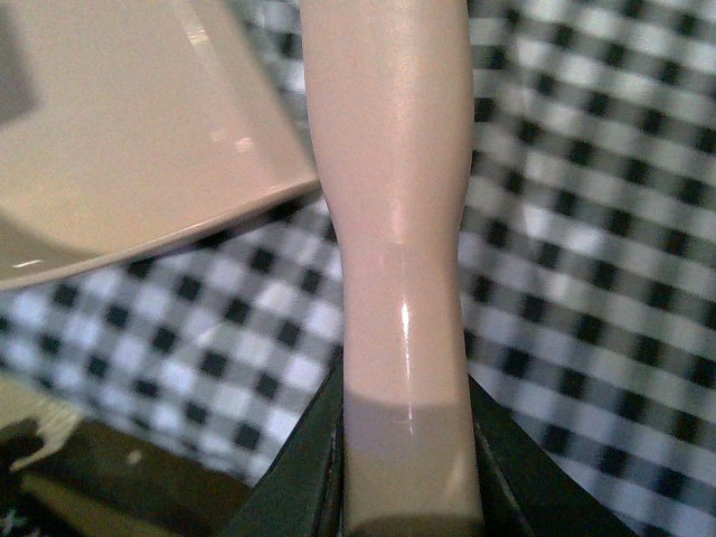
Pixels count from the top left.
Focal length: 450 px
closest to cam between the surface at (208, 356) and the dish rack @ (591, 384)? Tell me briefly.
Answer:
The camera can't see the dish rack from here.
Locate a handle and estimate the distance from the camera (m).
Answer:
(397, 256), 0.083m
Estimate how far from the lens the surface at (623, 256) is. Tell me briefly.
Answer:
Roughly 0.154m.
